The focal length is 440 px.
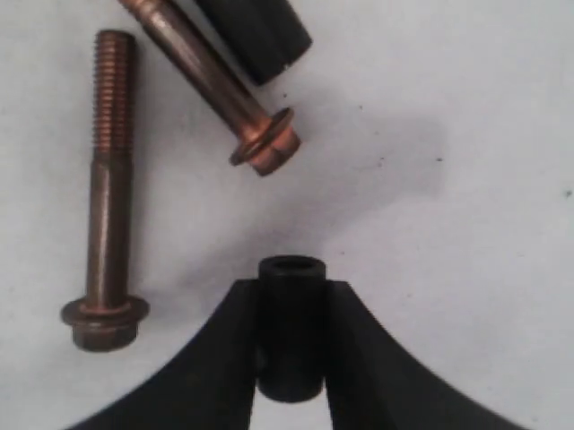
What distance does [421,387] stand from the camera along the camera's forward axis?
2.76 inches

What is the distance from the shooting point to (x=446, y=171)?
140mm

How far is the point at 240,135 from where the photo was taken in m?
0.115

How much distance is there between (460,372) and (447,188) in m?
0.062

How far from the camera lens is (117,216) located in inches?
4.29

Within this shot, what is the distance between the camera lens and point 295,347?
10.5 centimetres

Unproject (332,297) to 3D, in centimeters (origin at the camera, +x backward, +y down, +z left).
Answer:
(-10.5, 2.4, -1.1)

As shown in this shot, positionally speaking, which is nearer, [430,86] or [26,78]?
[26,78]

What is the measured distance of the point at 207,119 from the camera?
116 millimetres

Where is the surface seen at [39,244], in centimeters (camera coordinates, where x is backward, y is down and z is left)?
(-10.7, 1.2, 5.9)

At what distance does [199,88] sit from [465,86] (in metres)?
0.082

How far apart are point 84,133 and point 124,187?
0.051 feet

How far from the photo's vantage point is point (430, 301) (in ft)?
0.470

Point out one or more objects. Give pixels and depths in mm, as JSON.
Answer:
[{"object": "black sleeve", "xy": [291, 270], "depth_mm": 107}]

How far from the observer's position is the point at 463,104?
0.139 meters

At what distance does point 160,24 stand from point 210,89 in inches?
0.73
